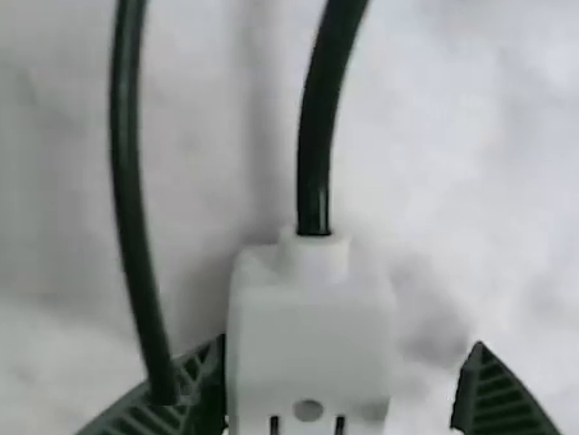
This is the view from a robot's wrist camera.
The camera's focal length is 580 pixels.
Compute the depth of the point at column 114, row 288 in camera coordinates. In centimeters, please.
I'd estimate 12.0 centimeters.
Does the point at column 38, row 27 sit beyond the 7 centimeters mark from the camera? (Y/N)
Y
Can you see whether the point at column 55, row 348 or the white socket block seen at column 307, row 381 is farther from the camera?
The more distant is the point at column 55, row 348.
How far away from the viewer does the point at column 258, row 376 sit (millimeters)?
103 millimeters from the camera.
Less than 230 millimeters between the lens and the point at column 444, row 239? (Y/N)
Y
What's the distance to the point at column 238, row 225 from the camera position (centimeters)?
11.2 centimeters.
